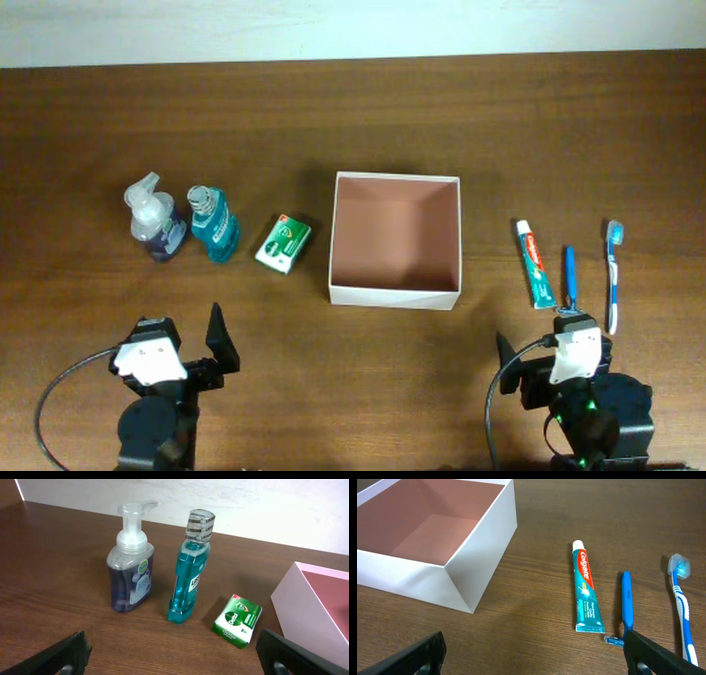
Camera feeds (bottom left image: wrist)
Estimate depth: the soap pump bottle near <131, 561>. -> about 23.7 cm
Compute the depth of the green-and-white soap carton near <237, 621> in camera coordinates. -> about 27.8 cm
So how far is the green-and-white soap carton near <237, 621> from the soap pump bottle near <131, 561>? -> about 18.7 cm
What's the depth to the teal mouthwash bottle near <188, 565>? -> about 21.6 cm
